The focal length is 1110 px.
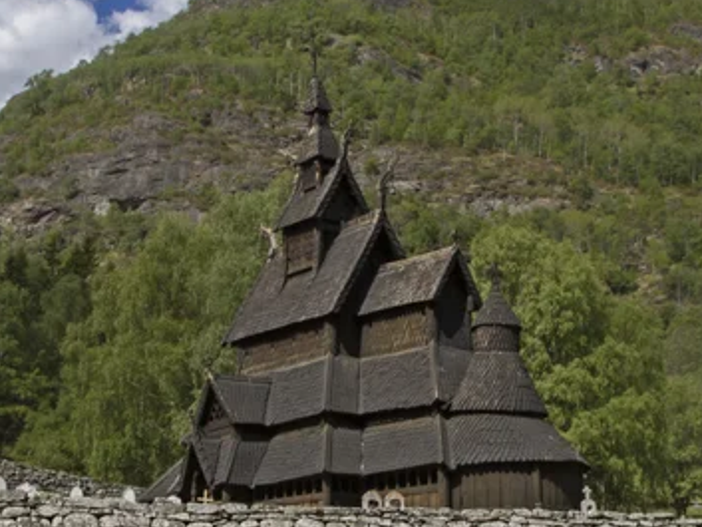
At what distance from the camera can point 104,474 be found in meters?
50.1

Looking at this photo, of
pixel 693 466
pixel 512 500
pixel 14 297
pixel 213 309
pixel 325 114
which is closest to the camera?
pixel 512 500

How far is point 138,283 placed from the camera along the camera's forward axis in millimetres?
55322

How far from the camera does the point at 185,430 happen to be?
161 ft

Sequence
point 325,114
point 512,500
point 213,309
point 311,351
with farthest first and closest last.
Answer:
point 213,309 → point 325,114 → point 311,351 → point 512,500

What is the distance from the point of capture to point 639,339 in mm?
52586

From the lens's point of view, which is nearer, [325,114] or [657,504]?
[325,114]

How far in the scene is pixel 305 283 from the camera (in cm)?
3872

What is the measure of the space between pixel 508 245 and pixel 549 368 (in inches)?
249

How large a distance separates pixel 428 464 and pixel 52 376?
1903 inches

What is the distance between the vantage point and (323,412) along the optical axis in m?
33.3

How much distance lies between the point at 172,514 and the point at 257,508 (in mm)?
1396

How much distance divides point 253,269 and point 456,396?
22.3 meters

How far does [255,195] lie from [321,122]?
16774 millimetres

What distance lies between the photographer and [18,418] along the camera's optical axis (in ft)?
222

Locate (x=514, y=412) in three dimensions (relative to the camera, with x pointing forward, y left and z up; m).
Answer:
(32.29, -4.75, -4.34)

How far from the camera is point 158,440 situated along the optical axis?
5080 centimetres

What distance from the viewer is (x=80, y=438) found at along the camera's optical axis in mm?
53122

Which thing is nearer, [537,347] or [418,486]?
[418,486]

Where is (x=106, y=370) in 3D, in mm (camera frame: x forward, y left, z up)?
(51072, 11226, -4934)

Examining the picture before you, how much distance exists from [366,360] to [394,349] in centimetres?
100

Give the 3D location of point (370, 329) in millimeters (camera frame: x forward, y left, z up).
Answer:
(36050, -646, -2130)

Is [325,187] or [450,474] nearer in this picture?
[450,474]
